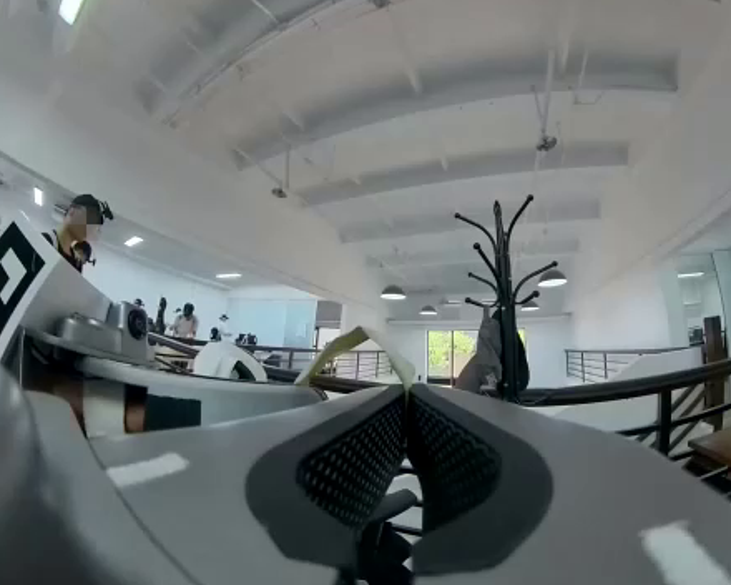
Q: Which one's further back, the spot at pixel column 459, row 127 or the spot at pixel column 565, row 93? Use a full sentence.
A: Of the pair the spot at pixel column 459, row 127 and the spot at pixel column 565, row 93, the one farther out is the spot at pixel column 459, row 127.
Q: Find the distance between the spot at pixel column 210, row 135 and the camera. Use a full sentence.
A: Along the camera's viewing axis, the spot at pixel column 210, row 135 is 2.75 meters out.
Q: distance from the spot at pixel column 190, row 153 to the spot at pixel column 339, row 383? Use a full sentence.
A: In the real scene, the spot at pixel column 190, row 153 and the spot at pixel column 339, row 383 are separated by 3.58 meters, point to point.
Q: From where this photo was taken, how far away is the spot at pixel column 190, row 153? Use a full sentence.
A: Measured from the camera, the spot at pixel column 190, row 153 is 2.86 meters away.
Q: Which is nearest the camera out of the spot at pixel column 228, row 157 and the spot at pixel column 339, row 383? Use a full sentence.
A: Looking at the spot at pixel column 228, row 157 and the spot at pixel column 339, row 383, the camera sits closer to the spot at pixel column 339, row 383.
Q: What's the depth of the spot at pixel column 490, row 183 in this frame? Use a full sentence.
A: From where the picture was taken, the spot at pixel column 490, row 183 is about 3.26 meters away.
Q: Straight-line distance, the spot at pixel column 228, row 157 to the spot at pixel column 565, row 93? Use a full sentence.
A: The straight-line distance between the spot at pixel column 228, row 157 and the spot at pixel column 565, row 93 is 4.23 meters.
